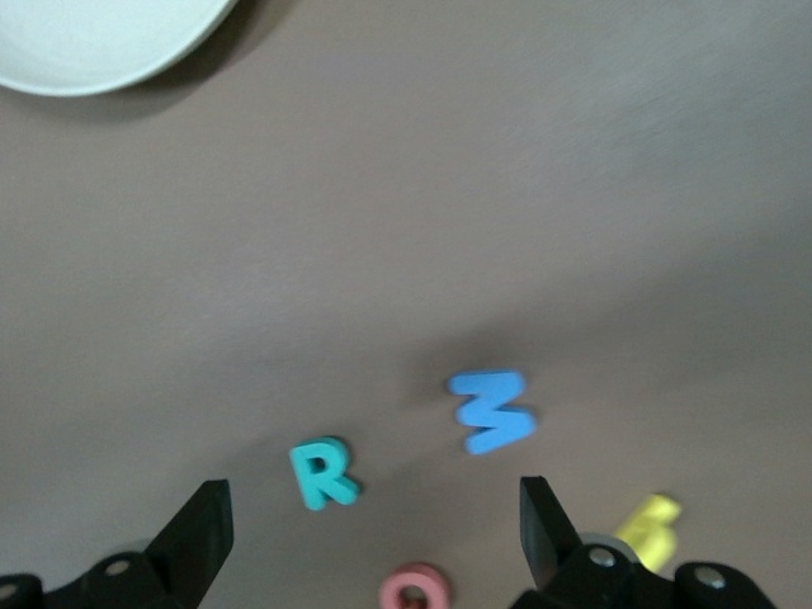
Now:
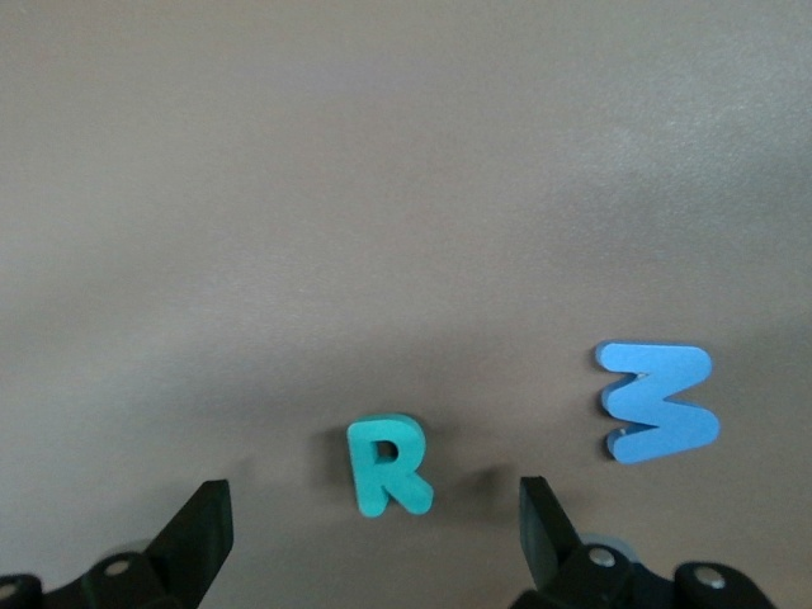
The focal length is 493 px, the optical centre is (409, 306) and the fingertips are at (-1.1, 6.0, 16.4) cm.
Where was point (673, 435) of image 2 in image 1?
[505, 432]
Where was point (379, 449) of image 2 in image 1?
[313, 463]
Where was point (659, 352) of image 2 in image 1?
[488, 378]
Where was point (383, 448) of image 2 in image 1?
[315, 463]
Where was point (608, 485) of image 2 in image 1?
[471, 469]
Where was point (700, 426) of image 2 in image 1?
[522, 425]
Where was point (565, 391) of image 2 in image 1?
[433, 410]
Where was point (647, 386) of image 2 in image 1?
[483, 402]
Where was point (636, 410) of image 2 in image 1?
[479, 418]
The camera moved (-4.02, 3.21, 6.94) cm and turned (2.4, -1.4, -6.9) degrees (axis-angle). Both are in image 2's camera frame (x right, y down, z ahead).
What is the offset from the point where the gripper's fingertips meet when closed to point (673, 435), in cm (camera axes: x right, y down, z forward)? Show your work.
Same point in image 1: (505, 432)
Lens distortion: small
Without the rotation = (505, 432) rotated by (-2.4, 1.4, 6.9) degrees = (501, 466)
Parallax in x = 501 − 673 = -172 px
Pixels from centre = 501 − 409 = 92 px
Depth = (focal length × move right − pixels from centre × move ahead) ÷ parallax = (493 × (-4.02) − 92 × 6.94) ÷ (-172) = (-1981.86 − 638.48) ÷ (-172) = -2620.34 ÷ (-172) = 15.2 cm
Right of the camera = (x − centre x) × depth ÷ focal length = (673 − 409) × 15.2 ÷ 493 = 8.1 cm
Down from the camera = (y − centre y) × depth ÷ focal length = (435 − 306) × 15.2 ÷ 493 = 4.0 cm
Offset = (right, down, depth) − fingertips = (8.1, 4.0, 15.2) − (-1.1, 6.0, 16.4) = (9.2, -2.0, -1.2) cm
Would closing now pinch that exact spot? no
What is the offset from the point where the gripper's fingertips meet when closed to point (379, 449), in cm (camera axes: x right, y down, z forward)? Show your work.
Same point in image 1: (313, 463)
Lens distortion: small
Without the rotation = (313, 463) rotated by (-2.4, 1.4, 6.9) degrees = (305, 473)
Parallax in x = 305 − 379 = -74 px
Pixels from centre = 305 − 409 = -104 px
Depth = (focal length × move right − pixels from centre × move ahead) ÷ parallax = (493 × (-4.02) − (-104) × 6.94) ÷ (-74) = (-1981.86 − (-721.76)) ÷ (-74) = -1260.1 ÷ (-74) = 17.0 cm
Right of the camera = (x − centre x) × depth ÷ focal length = (379 − 409) × 17.0 ÷ 493 = -1.0 cm
Down from the camera = (y − centre y) × depth ÷ focal length = (449 − 306) × 17.0 ÷ 493 = 4.9 cm
Offset = (right, down, depth) − fingertips = (-1.0, 4.9, 17.0) − (-1.1, 6.0, 16.4) = (0.1, -1.1, 0.6) cm
Would closing now pinch that exact spot? maybe
